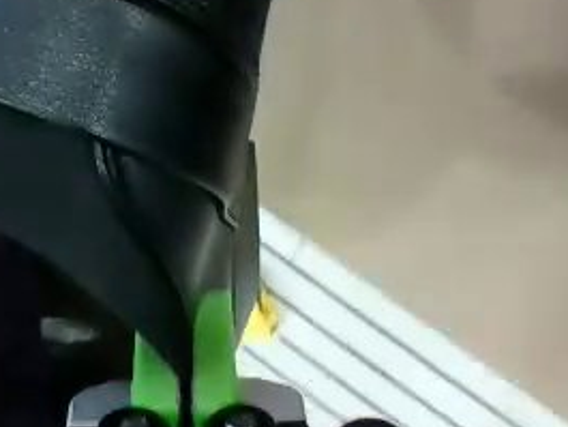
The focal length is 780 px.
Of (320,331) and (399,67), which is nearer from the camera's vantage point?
(399,67)

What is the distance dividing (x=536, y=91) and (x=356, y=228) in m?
0.093

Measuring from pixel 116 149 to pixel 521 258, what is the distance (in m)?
0.214

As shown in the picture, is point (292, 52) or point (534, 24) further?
point (292, 52)

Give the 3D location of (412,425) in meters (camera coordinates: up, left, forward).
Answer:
(-0.152, -0.094, 0.540)

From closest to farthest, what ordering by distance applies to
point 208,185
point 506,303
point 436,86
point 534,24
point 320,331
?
1. point 208,185
2. point 534,24
3. point 436,86
4. point 506,303
5. point 320,331

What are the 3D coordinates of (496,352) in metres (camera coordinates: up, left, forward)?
(-0.058, -0.088, 0.311)

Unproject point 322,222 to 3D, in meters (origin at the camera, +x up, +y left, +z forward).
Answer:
(-0.004, -0.016, 0.317)

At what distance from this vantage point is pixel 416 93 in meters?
0.273

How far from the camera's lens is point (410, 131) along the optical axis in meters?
0.282

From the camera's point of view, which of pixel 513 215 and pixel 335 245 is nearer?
pixel 513 215

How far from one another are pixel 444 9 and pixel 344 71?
0.149 feet

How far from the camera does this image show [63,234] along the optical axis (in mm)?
105

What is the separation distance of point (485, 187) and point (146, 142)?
19.4 centimetres

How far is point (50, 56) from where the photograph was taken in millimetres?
101

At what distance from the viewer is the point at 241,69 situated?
0.122 m

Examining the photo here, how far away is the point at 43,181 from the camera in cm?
10.3

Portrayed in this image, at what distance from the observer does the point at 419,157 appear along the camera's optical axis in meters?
0.285

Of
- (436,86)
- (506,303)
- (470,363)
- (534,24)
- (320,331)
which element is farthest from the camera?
(320,331)

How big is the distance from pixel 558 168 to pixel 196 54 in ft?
0.612

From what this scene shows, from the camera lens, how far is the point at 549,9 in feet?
0.783

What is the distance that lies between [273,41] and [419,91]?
0.058 meters

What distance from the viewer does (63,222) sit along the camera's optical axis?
4.13 inches
